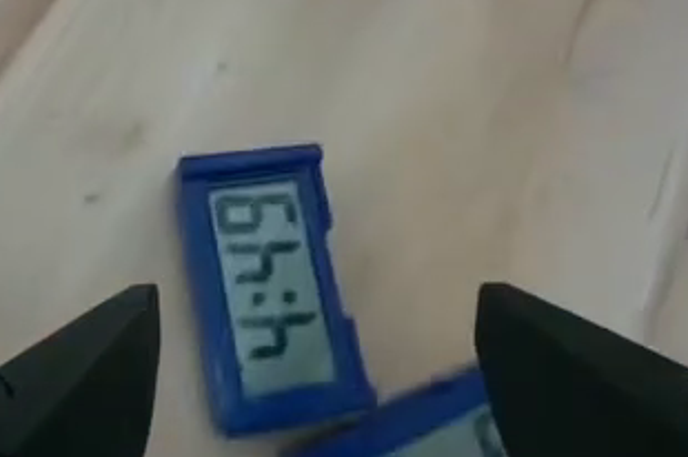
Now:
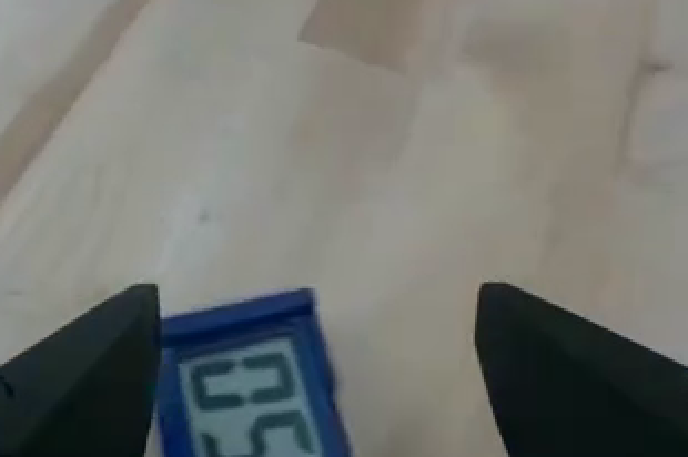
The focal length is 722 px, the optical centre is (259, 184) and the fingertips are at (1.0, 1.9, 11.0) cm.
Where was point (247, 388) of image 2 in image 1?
[260, 219]
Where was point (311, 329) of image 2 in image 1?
[314, 176]
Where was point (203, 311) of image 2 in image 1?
[227, 153]
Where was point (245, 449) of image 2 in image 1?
[256, 266]
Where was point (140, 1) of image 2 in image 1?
out of view
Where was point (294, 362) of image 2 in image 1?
[298, 202]
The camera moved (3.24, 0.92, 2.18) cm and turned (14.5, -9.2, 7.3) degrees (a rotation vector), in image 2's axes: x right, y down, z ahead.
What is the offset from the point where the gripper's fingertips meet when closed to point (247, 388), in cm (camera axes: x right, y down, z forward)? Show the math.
Match in image 1: (260, 219)
Lens distortion: small
Corrected for the turn = (260, 219) rotated by (-14.5, 9.2, -7.3) degrees = (397, 402)
Parallax in x = 397 − 247 = 150 px
Pixels from centre = 397 − 259 = 138 px
Depth = (focal length × move right − pixels from centre × move ahead) ÷ parallax = (722 × 3.24 − 138 × 2.18) ÷ 150 = (2339.28 − 300.84) ÷ 150 = 2038.44 ÷ 150 = 13.6 cm
Right of the camera = (x − centre x) × depth ÷ focal length = (247 − 259) × 13.6 ÷ 722 = -0.2 cm
Down from the camera = (y − centre y) × depth ÷ focal length = (388 − 184) × 13.6 ÷ 722 = 3.8 cm
From the fingertips = (right, down, depth) − fingertips = (-0.2, 3.8, 13.6) − (1.0, 1.9, 11.0) = (-1.2, 1.9, 2.6) cm
Between the fingers? no
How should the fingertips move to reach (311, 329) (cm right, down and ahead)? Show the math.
Match in image 1: (314, 176)
Lens distortion: small
Corrected for the turn = (314, 176) rotated by (-14.5, 9.2, -7.3) degrees = (447, 349)
Parallax in x = 447 − 311 = 136 px
Pixels from centre = 447 − 259 = 188 px
Depth = (focal length × move right − pixels from centre × move ahead) ÷ parallax = (722 × 3.24 − 188 × 2.18) ÷ 136 = (2339.28 − 409.84) ÷ 136 = 1929.44 ÷ 136 = 14.2 cm
Right of the camera = (x − centre x) × depth ÷ focal length = (311 − 259) × 14.2 ÷ 722 = 1.0 cm
Down from the camera = (y − centre y) × depth ÷ focal length = (329 − 184) × 14.2 ÷ 722 = 2.9 cm
From the fingertips = (right, down, depth) − fingertips = (1.0, 2.9, 14.2) − (1.0, 1.9, 11.0) = (0.0, 1.0, 3.2) cm
Between the fingers? no
